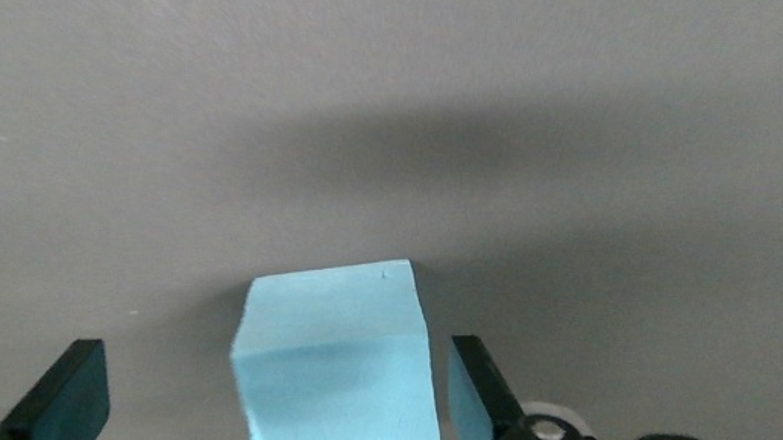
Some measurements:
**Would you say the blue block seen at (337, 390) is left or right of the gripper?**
Looks like right.

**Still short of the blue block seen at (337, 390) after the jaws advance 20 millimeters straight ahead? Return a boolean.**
False

